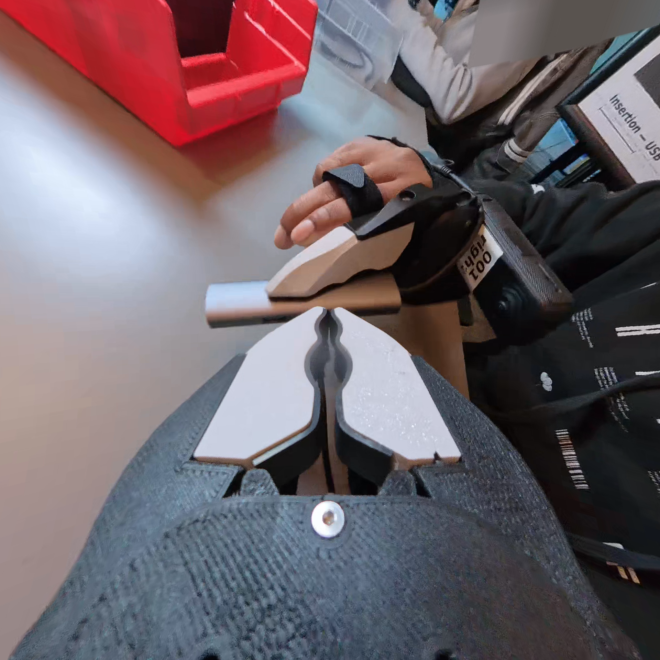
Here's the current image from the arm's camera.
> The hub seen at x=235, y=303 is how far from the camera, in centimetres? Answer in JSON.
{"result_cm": 15.1}
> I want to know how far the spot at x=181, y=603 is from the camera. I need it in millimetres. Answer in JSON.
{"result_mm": 40}
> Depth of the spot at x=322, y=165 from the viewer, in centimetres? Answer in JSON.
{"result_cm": 18.0}
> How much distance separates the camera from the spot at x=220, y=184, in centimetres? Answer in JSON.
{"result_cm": 27.1}
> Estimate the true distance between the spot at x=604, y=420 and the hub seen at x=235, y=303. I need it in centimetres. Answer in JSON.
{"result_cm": 31.6}
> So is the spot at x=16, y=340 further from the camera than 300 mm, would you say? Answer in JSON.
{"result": false}
